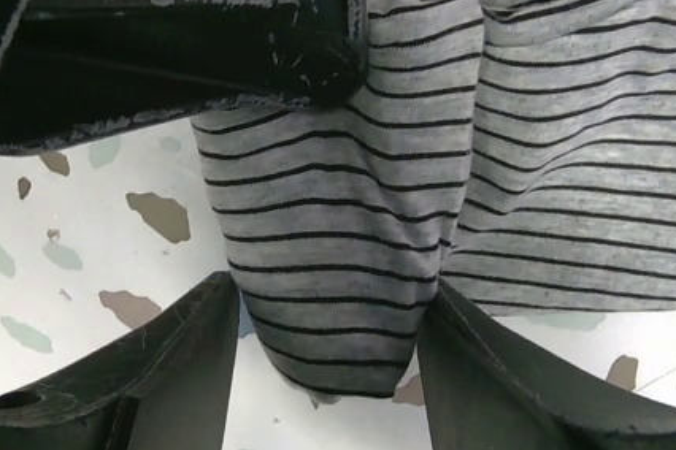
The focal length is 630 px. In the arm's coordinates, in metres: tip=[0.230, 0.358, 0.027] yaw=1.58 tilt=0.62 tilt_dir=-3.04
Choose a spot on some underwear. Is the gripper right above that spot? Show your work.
Underwear: at (332, 247)
Where the gripper would land: (322, 284)
Offset right in the image ≈ 0.003 m
Offset up in the image ≈ 0.016 m
Image right, in the arm's axes = (cos(yaw), sin(yaw)) = (cos(1.58), sin(1.58)) = (-0.009, 1.000)
Image up, in the arm's axes = (-sin(yaw), cos(yaw)) = (-1.000, -0.009)
Move = offset right × image right + offset up × image up = 0.003 × (-0.009, 1.000) + 0.016 × (-1.000, -0.009) = (-0.016, 0.003) m
New position = tip + move = (0.230, 0.358) + (-0.016, 0.003) = (0.214, 0.361) m
Length of the move = √((-0.016)² + 0.003²) = 0.016 m
Lined up (within 0.02 m)? 0.016 < 0.02, so yes
